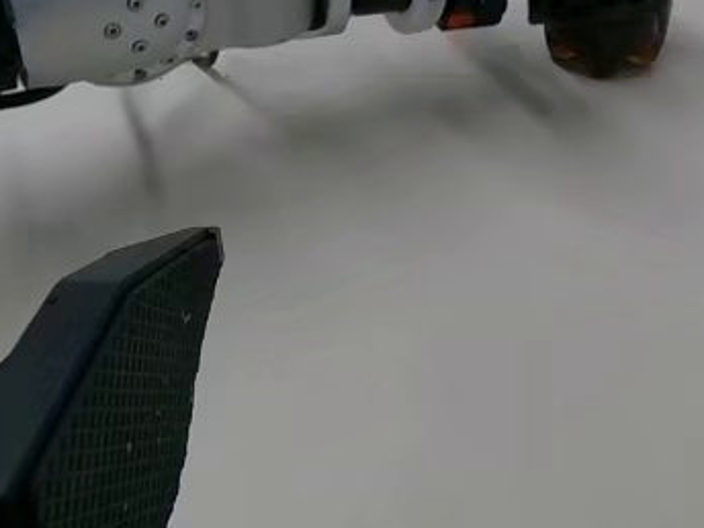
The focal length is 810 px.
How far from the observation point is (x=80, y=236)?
0.328m

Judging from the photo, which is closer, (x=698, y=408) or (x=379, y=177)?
(x=698, y=408)

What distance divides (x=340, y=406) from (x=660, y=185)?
16.8 centimetres

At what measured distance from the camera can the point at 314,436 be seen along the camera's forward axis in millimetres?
253

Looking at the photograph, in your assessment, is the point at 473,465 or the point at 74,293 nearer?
the point at 74,293

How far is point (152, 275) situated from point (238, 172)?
0.272m

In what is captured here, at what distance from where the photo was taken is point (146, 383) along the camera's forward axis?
8.0cm

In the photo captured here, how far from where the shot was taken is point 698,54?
0.401m

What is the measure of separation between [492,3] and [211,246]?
0.279m

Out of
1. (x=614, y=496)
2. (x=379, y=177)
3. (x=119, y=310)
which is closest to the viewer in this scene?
(x=119, y=310)

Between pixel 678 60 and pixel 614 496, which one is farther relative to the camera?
pixel 678 60

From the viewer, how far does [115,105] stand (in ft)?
1.285

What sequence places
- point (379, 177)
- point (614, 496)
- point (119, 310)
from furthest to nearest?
point (379, 177) → point (614, 496) → point (119, 310)

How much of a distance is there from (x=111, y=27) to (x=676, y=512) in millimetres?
238

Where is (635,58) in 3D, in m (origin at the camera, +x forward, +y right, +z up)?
(0.373, 0.137, 0.099)

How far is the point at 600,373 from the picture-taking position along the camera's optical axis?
0.863 feet

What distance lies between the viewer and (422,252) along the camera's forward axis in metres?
0.309

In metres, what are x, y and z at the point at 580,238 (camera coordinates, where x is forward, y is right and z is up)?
(0.309, 0.089, 0.010)

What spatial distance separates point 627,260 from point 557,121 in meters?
0.093

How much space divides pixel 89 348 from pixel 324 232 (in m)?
0.252

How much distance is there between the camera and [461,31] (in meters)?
0.427

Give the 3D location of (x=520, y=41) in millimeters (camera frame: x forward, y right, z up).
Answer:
(416, 90, 118)

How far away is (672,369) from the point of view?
0.262 m
